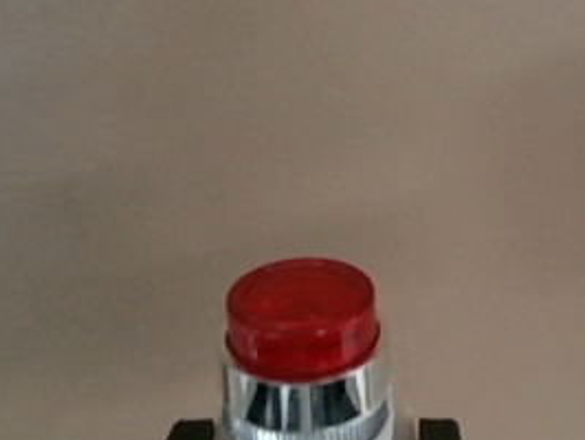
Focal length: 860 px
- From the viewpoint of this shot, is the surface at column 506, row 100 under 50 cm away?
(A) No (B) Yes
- (B)
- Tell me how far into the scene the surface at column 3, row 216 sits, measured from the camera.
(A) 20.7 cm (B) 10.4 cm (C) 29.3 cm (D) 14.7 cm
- (C)
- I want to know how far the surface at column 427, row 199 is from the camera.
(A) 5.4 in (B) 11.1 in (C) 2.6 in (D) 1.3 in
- (B)
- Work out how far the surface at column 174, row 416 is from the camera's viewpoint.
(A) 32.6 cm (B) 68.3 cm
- (A)
